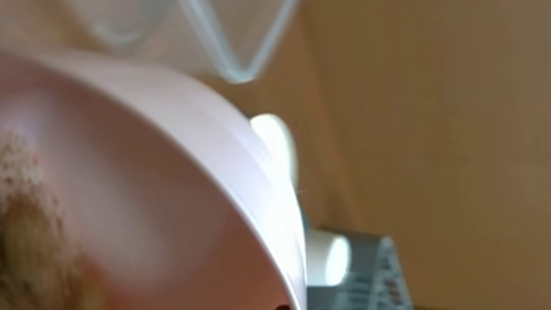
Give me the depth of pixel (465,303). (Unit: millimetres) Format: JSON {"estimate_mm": 1125}
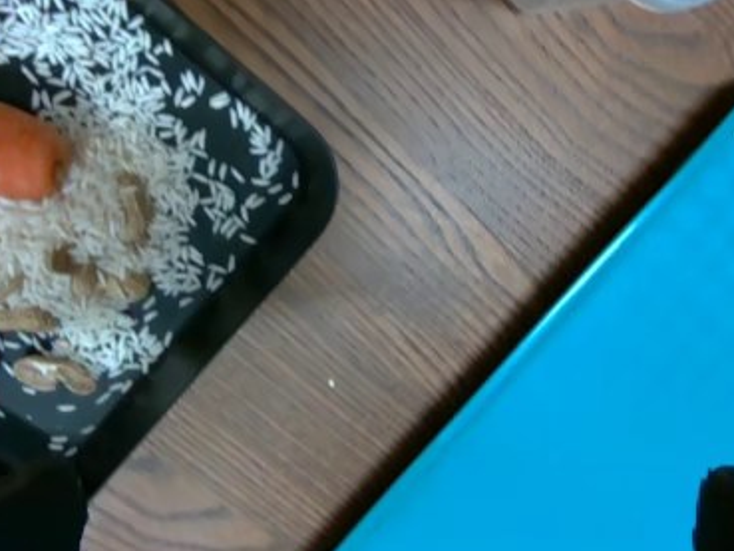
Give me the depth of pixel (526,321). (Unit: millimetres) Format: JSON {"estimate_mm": 279}
